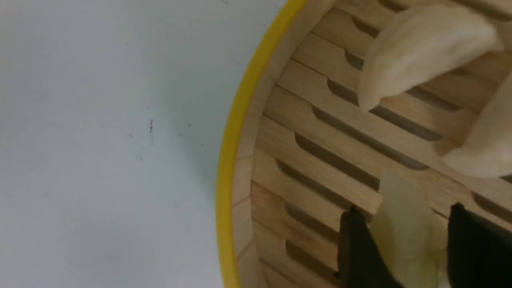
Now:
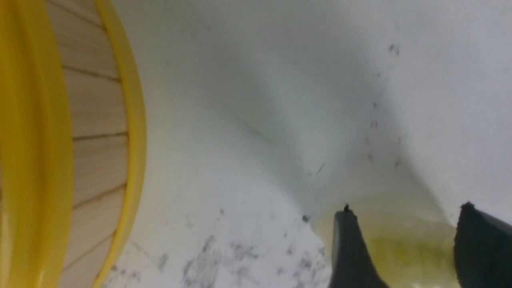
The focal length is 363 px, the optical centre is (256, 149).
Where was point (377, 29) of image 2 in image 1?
out of view
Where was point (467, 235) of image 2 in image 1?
on the gripper
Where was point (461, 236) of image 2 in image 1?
on the gripper
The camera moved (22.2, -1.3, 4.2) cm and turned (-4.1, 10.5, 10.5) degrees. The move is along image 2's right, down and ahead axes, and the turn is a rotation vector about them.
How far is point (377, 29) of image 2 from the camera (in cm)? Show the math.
Match in image 1: out of view, so can't triangulate
Depth by eye ≈ 11.9 cm
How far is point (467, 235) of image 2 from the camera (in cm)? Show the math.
Match in image 1: it moves with the camera, so can't triangulate
Depth by eye ≈ 11.3 cm
